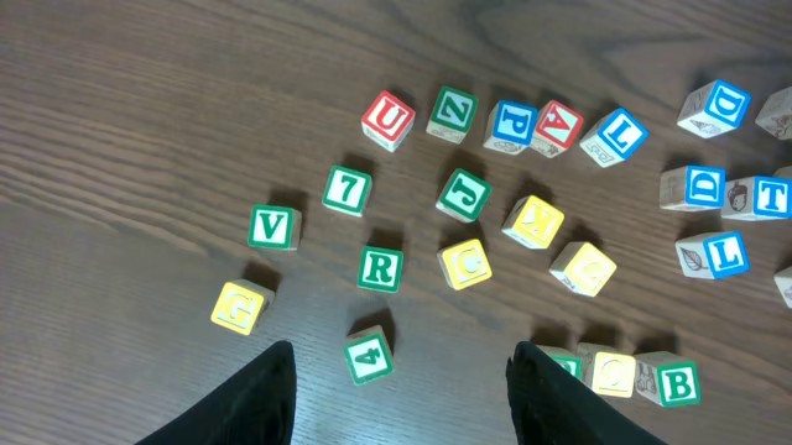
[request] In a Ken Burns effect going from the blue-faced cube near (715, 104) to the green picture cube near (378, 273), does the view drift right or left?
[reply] left
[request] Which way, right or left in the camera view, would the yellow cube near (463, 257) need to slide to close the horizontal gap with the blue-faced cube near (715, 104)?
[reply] right
